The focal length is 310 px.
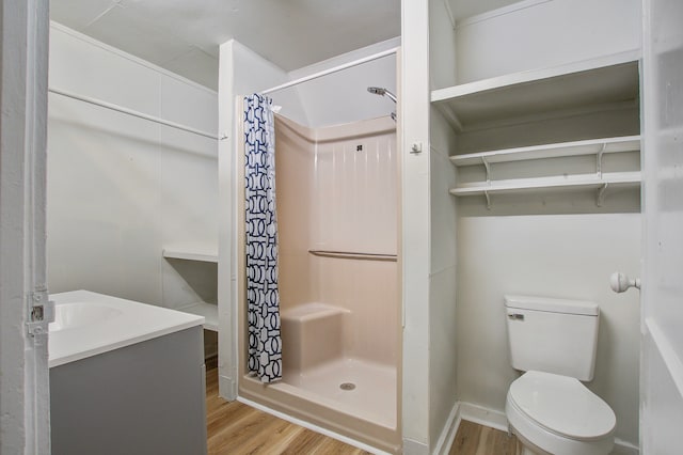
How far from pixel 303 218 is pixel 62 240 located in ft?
5.32

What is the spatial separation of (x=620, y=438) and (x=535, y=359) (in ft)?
1.82

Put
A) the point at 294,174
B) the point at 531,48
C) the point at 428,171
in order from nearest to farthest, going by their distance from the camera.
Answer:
the point at 428,171 < the point at 531,48 < the point at 294,174

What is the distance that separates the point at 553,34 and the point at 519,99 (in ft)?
1.74

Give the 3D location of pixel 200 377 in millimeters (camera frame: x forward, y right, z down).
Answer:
(1237, -561, 595)

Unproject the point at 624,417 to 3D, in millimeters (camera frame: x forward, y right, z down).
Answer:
(1596, 1450, 969)

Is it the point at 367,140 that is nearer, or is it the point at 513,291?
the point at 513,291

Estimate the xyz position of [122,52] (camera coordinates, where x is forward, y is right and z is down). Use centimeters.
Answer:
(230, -162, -129)

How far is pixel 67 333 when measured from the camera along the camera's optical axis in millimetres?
1045

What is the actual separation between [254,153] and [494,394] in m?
2.13

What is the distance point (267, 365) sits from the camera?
2.03m

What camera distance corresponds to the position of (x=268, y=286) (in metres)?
2.08

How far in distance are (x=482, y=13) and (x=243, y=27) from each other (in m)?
1.51

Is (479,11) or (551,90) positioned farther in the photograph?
(479,11)

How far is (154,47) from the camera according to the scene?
226cm

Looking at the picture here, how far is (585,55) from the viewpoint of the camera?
1.68 m

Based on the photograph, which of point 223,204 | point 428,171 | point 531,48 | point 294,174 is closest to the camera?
point 428,171

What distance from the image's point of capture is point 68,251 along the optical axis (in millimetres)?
2031

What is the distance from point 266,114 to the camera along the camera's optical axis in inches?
83.1

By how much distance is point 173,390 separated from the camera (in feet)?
3.77

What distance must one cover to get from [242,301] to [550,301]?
1.84 metres

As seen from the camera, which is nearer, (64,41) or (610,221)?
(610,221)

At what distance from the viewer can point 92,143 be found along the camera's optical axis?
215cm
